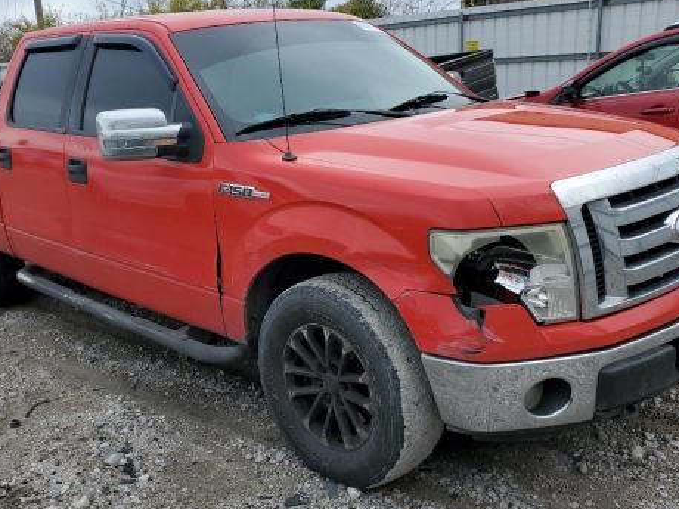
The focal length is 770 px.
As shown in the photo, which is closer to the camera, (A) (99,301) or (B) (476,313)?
(B) (476,313)

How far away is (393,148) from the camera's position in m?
2.98

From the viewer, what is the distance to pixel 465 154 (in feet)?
9.27

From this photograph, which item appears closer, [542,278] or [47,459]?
[542,278]

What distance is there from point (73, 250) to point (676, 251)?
3.09 meters

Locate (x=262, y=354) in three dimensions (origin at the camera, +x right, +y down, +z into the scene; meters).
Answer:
(-0.32, 0.42, 3.18)

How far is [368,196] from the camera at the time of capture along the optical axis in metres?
2.69

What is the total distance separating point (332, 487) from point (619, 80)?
16.8 ft

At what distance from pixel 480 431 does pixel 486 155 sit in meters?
0.97

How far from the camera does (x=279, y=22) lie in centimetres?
400

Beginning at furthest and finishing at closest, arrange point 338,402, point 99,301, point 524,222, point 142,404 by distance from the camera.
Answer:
point 99,301, point 142,404, point 338,402, point 524,222

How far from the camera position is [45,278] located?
501 centimetres

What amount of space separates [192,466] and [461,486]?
115 centimetres

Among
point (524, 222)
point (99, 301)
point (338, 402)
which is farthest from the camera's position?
point (99, 301)

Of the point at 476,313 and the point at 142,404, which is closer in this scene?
the point at 476,313

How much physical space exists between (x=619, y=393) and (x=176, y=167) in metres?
2.02

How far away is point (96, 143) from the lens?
154 inches

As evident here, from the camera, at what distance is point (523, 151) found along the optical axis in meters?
2.81

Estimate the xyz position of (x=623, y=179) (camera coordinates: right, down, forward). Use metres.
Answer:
(0.95, -0.25, 2.65)

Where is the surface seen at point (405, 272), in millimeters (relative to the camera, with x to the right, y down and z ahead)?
(220, 60, 2610)

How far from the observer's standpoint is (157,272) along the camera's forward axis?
12.1 ft

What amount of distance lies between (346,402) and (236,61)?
5.59 feet

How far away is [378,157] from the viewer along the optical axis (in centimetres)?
291
